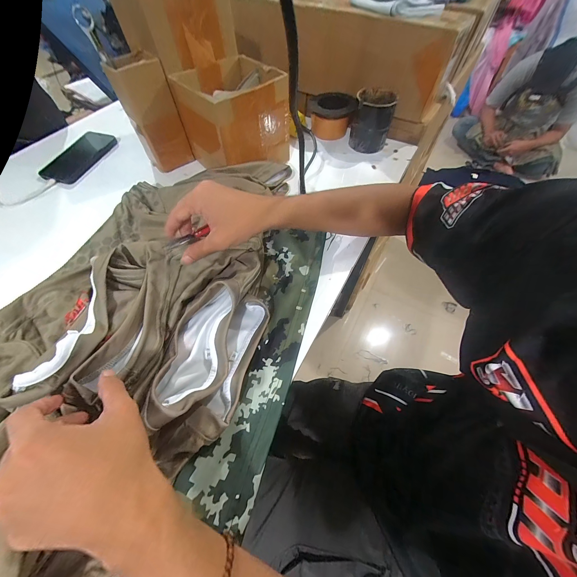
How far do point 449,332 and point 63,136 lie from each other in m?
1.529

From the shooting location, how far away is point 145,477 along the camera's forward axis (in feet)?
0.616

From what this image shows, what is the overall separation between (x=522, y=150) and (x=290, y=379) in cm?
223.6

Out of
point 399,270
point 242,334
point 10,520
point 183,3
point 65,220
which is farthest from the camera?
point 399,270

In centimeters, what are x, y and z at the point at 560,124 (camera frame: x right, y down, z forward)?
(164.2, -99.1, 150.7)

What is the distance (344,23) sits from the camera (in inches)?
22.45

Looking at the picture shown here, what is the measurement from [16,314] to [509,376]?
1.758 ft

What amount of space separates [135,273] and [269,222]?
188 mm

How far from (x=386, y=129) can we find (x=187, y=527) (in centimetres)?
67.9

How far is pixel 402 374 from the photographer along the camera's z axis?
0.502m

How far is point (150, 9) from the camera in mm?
377

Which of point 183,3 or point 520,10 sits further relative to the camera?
point 520,10

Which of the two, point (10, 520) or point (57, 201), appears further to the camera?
point (57, 201)

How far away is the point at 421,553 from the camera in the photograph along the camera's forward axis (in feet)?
1.088

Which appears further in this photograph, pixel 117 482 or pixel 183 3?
pixel 183 3

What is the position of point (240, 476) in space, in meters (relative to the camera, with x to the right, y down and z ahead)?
(-0.050, 0.194, 0.258)

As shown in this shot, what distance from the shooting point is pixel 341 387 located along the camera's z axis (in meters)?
0.549

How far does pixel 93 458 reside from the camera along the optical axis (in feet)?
0.587

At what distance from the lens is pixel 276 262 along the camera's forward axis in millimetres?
402

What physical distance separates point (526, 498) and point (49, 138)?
3.414 ft

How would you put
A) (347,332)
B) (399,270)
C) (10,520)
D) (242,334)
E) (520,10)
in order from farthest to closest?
(520,10)
(399,270)
(347,332)
(242,334)
(10,520)

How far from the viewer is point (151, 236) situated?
0.401 metres

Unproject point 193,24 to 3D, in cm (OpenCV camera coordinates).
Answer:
(-16.1, -44.6, 42.2)
